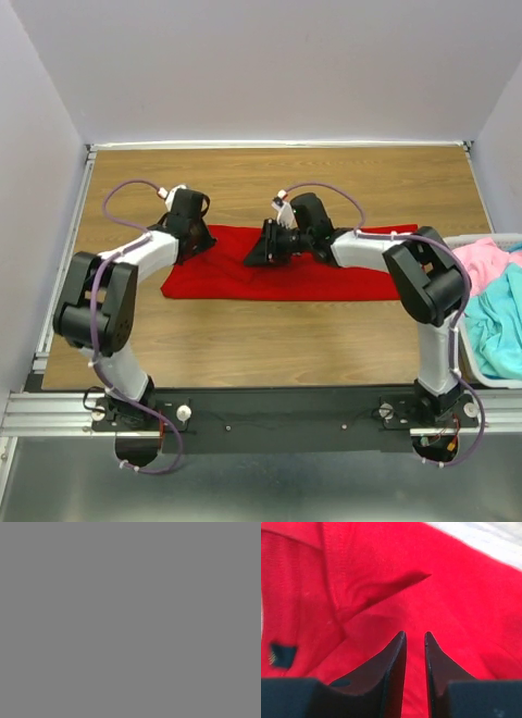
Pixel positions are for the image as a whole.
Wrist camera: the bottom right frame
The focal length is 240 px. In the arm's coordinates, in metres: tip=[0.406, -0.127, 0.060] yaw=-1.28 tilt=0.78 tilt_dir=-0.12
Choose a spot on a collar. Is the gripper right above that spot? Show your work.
Collar: at (293, 529)
Spot straight below the gripper: (398, 623)
Error right in the image ≈ -0.066 m
Error up in the image ≈ 0.067 m
Image right, in the arm's axes = (cos(yaw), sin(yaw)) = (cos(-1.28), sin(-1.28)) = (0.287, -0.958)
Image up, in the arm's axes = (-sin(yaw), cos(yaw)) = (0.958, 0.287)
Move = error right * image right + error up * image up = -0.066 * (0.287, -0.958) + 0.067 * (0.958, 0.287) = (0.045, 0.082) m
New position = tip + move = (0.406, -0.127) + (0.045, 0.082) = (0.451, -0.045) m
Distance to move = sqrt(0.045^2 + 0.082^2) = 0.094 m
Lined up (within 0.02 m)? 0.094 >= 0.02, so no
